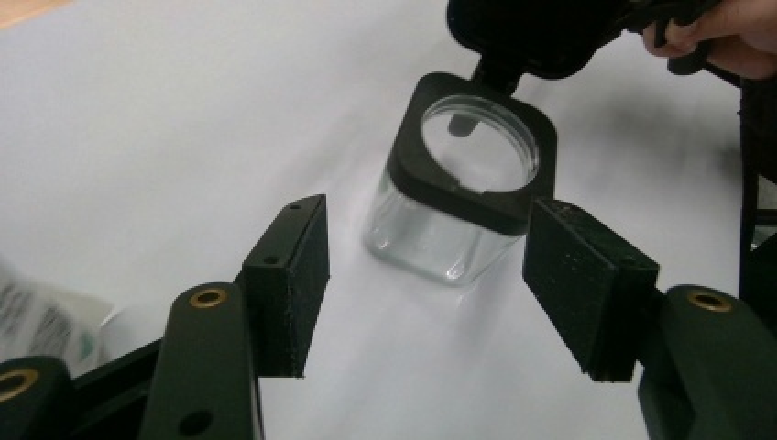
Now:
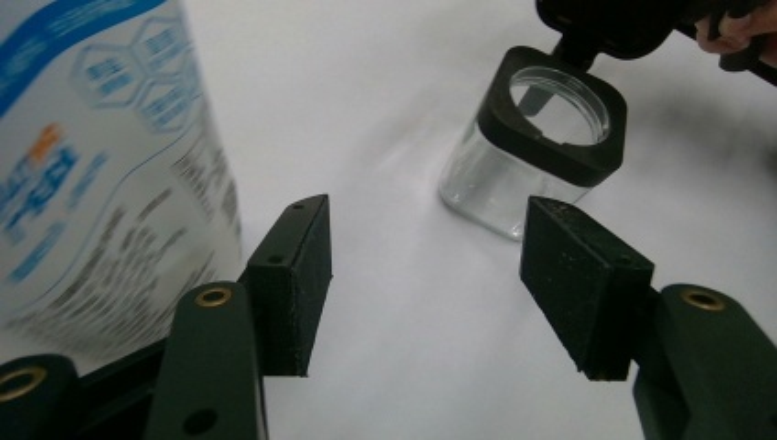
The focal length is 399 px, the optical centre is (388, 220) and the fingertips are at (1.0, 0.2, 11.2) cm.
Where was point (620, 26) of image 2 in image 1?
[542, 44]
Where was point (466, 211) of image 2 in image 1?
[395, 257]
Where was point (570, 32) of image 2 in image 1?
[490, 52]
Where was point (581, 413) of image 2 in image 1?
out of view
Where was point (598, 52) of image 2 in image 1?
[522, 72]
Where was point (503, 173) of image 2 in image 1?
[427, 220]
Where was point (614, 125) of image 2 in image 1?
[544, 158]
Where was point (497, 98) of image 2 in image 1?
[405, 144]
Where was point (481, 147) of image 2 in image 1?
[397, 198]
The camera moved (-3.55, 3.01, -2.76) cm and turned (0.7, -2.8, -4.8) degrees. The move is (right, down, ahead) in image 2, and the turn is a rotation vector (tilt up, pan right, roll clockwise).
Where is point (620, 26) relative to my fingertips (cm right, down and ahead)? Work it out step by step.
In image 1: (542, 44)
Lens distortion: small
Without the rotation = (542, 44) rotated by (-0.7, 2.8, 4.8) degrees = (578, 61)
Shift in x = 578 − 620 = -42 px
Pixels from centre = 578 − 388 = 190 px
Depth = (focal length × move right − pixels from centre × move ahead) / shift = (399 × (-3.55) − 190 × (-2.76)) / (-42) = (-1416.45 − (-524.4)) / (-42) = -892.05 / (-42) = 21.2 cm
Right of the camera ≈ 12.4 cm
Down from the camera ≈ -10.5 cm
From the fingertips = (right, down, depth) − fingertips = (12.4, -10.5, 21.2) − (1.0, 0.2, 11.2) = (11.4, -10.7, 10.0) cm
Between the fingers? no
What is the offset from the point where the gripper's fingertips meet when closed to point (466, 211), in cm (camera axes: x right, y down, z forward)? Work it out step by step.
In image 1: (395, 257)
Lens distortion: small
Without the rotation = (395, 257) rotated by (-0.7, 2.8, 4.8) degrees = (411, 263)
Shift in x = 411 − 466 = -55 px
Pixels from centre = 411 − 388 = 23 px
Depth = (focal length × move right − pixels from centre × move ahead) / shift = (399 × (-3.55) − 23 × (-2.76)) / (-55) = (-1416.45 − (-63.48)) / (-55) = -1352.97 / (-55) = 24.6 cm
Right of the camera = (x − centre x) × depth / focal length = (466 − 388) × 24.6 / 399 = 4.8 cm
Down from the camera = (y − centre y) × depth / focal length = (211 − 220) × 24.6 / 399 = -0.6 cm
From the fingertips = (right, down, depth) − fingertips = (4.8, -0.6, 24.6) − (1.0, 0.2, 11.2) = (3.8, -0.8, 13.4) cm
Between the fingers? no
